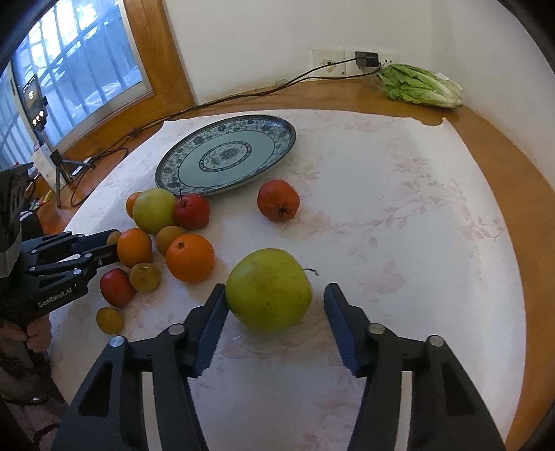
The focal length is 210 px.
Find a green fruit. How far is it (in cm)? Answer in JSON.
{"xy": [269, 290], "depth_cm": 9.7}
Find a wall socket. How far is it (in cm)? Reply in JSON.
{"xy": [322, 57], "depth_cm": 40.8}
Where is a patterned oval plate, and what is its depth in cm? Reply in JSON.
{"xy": [232, 151], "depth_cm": 24.5}
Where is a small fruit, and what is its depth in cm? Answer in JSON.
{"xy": [189, 256], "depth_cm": 13.1}
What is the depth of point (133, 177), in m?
0.269
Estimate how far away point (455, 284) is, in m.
0.110
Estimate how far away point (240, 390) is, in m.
0.099
